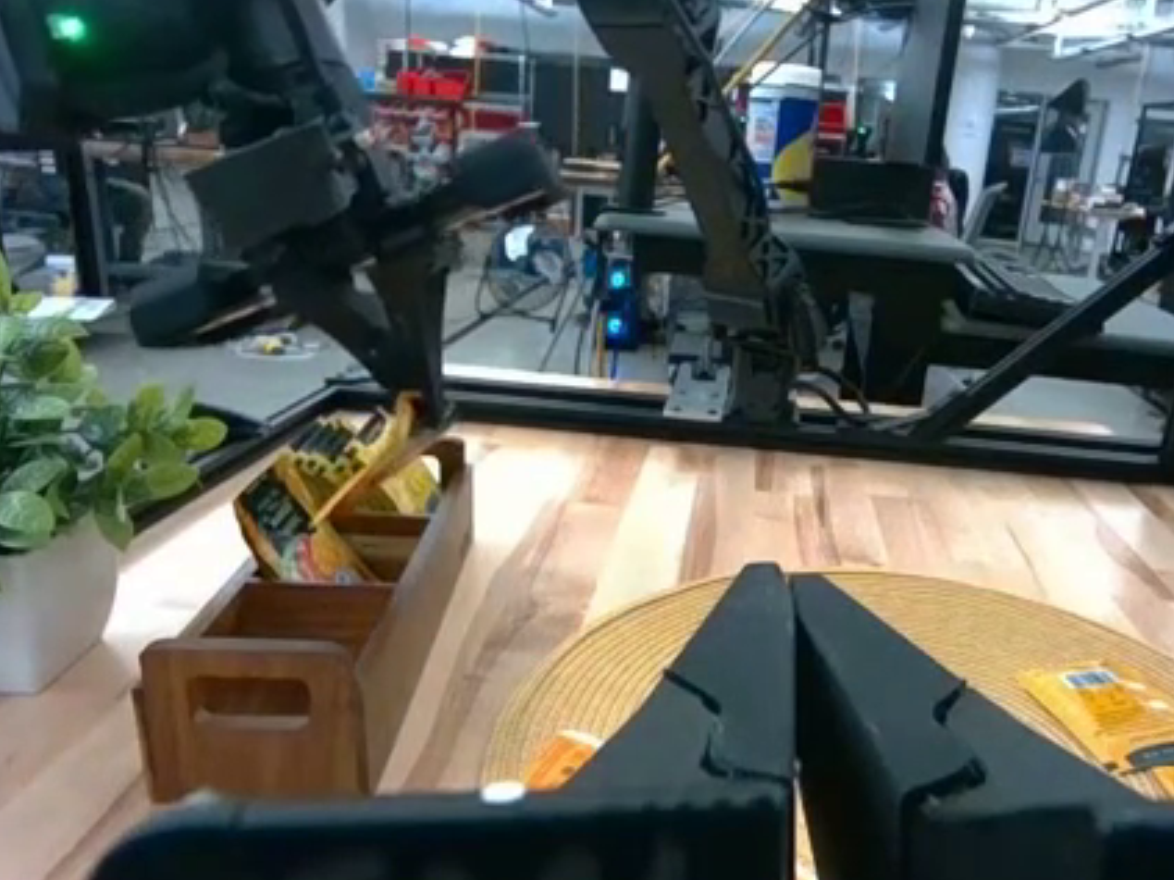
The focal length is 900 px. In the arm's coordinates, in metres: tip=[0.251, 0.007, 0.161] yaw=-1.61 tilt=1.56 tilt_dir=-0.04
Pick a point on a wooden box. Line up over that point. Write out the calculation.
Wooden box: pixel (273, 695)
Spot straight below the gripper: below the picture
Error right in the picture ≈ -0.159 m
Error up in the picture ≈ 0.176 m
Picture right, in the arm's axes = (cos(yaw), sin(yaw)) = (cos(-1.61), sin(-1.61)) = (-0.039, -0.999)
Picture up, in the arm's axes = (-sin(yaw), cos(yaw)) = (0.999, -0.039)
Move = error right * picture right + error up * picture up = -0.159 * (-0.039, -0.999) + 0.176 * (0.999, -0.039) = (0.182, 0.152) m
Goal = tip + move = (0.251, 0.007) + (0.182, 0.152) = (0.433, 0.159) m
Distance to move = sqrt(0.182^2 + 0.152^2) = 0.237 m
Already lined up (within 0.02 m)? 0.237 >= 0.02, so no
